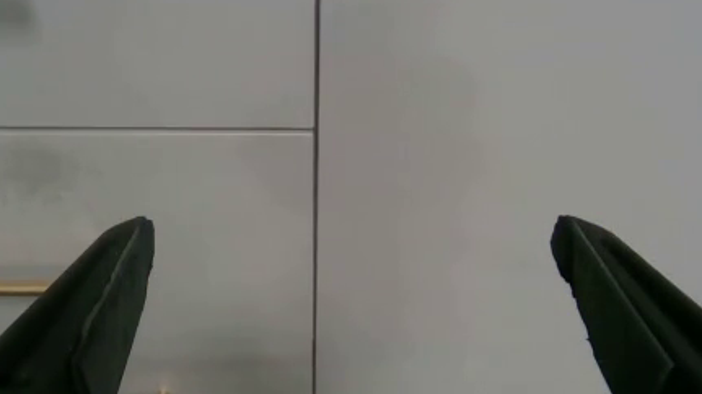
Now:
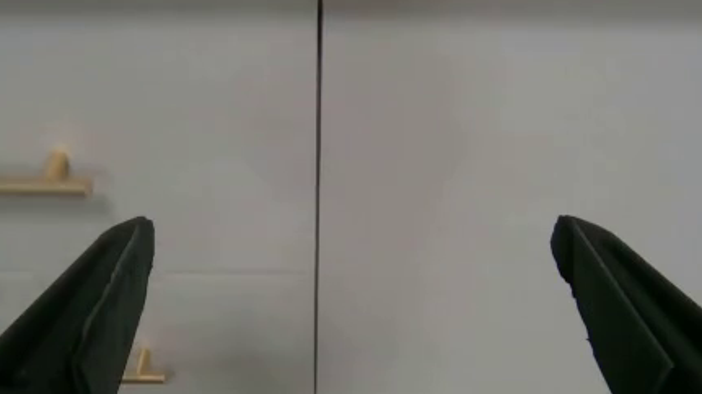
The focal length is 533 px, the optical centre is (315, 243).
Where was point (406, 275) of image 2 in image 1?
[429, 160]
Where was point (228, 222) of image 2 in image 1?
[190, 60]
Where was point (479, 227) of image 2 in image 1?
[533, 73]
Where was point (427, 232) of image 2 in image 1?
[461, 81]
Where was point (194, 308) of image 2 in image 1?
[155, 210]
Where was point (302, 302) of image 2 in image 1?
[293, 200]
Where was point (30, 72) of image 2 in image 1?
out of view
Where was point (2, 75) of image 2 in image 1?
out of view
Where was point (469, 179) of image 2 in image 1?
out of view
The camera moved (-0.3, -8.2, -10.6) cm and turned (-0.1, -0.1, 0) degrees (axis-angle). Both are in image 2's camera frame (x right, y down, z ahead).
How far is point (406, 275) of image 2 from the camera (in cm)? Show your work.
Same point in image 1: (429, 160)
Lens distortion: small
Corrected for the turn = (429, 160) rotated by (0.1, 0.1, 0) degrees = (430, 159)
Shift in y = 159 - 275 = -116 px
Pixels from centre = 159 - 243 = -84 px
Depth = (focal length × move down - pixels from centre × move ahead) / shift = (533 × (-8.2) - (-84) × (-10.6)) / (-116) = (-4370.6 - 890.4) / (-116) = -5261 / (-116) = 45.4 cm
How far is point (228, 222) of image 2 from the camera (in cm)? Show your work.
Same point in image 1: (190, 60)
Lens distortion: small
Corrected for the turn = (190, 60) rotated by (0.1, 0.1, 0) degrees = (191, 59)
Shift in y = 59 - 222 = -163 px
Pixels from centre = 59 - 243 = -184 px
Depth = (focal length × move down - pixels from centre × move ahead) / shift = (533 × (-8.2) - (-184) × (-10.6)) / (-163) = (-4370.6 - 1950.4) / (-163) = -6321 / (-163) = 38.8 cm
